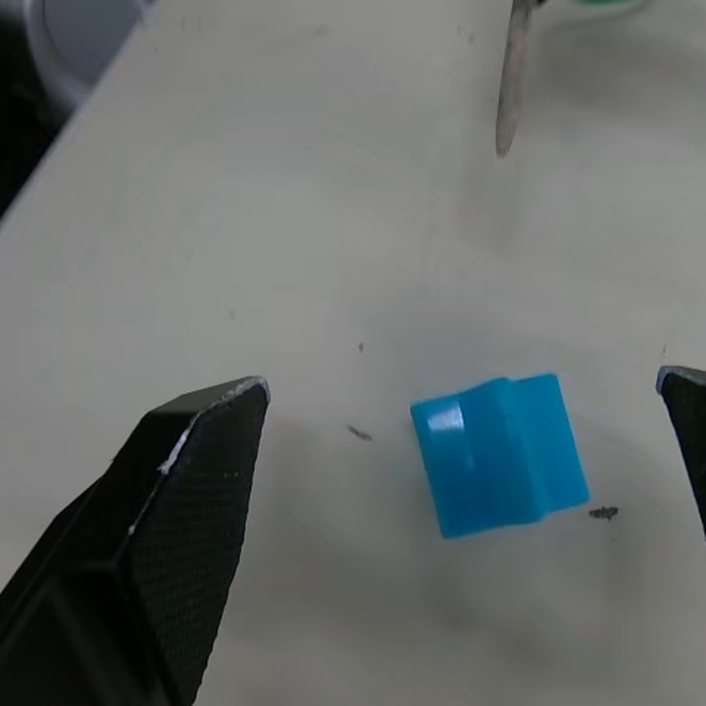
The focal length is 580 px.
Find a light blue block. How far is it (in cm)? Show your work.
Location: (496, 440)
Opposite edges: (429, 474), (572, 434)
Apparent span = sqrt((572 - 429)^2 + (474 - 434)^2) = 148 px
Actual span ≈ 2.9 cm
Distance = focal length * actual span / apparent span = 580 * 2.9 / 148 = 11.4 cm
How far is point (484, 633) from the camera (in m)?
0.11
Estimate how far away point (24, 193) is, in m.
0.14
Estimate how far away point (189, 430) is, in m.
0.07
